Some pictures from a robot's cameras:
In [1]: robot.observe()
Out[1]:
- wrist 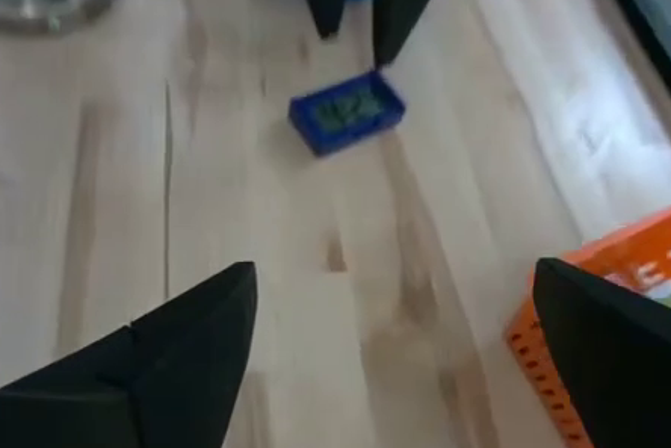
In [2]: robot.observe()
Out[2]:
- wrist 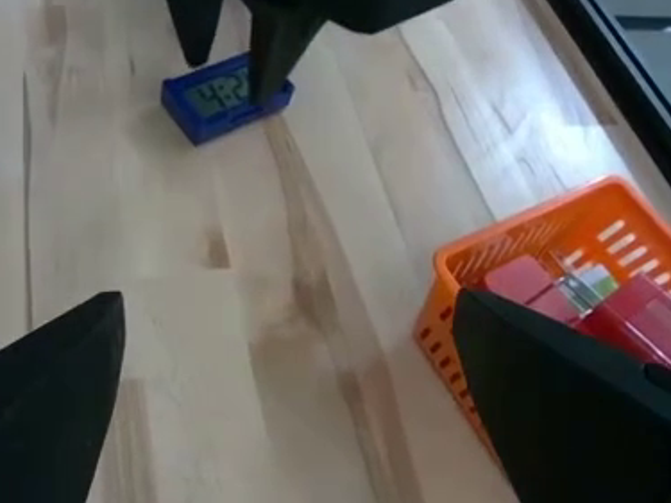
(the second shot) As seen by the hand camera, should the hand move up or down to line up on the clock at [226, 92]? Up
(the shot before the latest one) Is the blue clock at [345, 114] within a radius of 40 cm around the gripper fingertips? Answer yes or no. Yes
